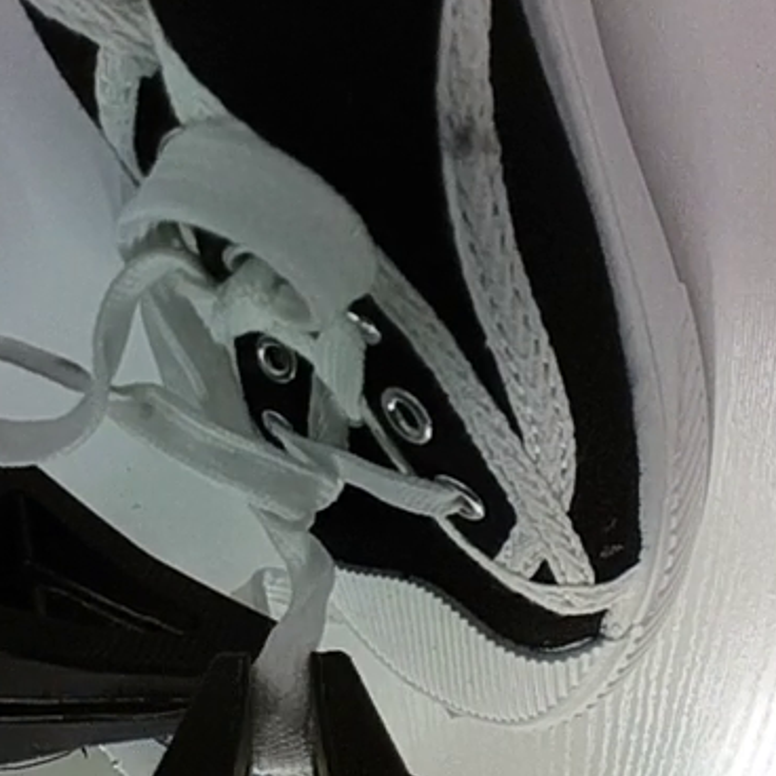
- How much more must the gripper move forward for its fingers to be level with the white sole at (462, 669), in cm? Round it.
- Approximately 2 cm.
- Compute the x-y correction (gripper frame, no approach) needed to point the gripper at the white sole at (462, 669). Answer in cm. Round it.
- Move 4 cm to the right and 3 cm down.
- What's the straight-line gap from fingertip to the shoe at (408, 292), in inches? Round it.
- The gap is 2 in.
